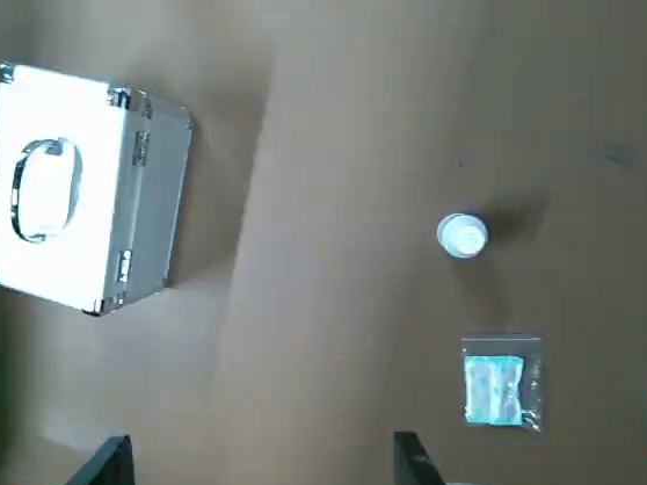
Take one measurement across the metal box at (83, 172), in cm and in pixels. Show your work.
True size ≈ 24.2 cm
Edges: (62, 303), (99, 81)
Size in pixels = sqrt((99 - 62)^2 + (303 - 81)^2) = 225 px
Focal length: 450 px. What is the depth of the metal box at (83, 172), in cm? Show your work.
Distance = focal length * true size / size in pixels = 450 * 24.2 / 225 = 48.4 cm
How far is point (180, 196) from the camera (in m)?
0.605
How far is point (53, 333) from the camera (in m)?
0.708
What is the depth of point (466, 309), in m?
0.552
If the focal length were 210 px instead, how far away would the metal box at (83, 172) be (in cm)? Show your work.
Distance = focal length * true size / size in pixels = 210 * 24.2 / 225 = 22.6 cm
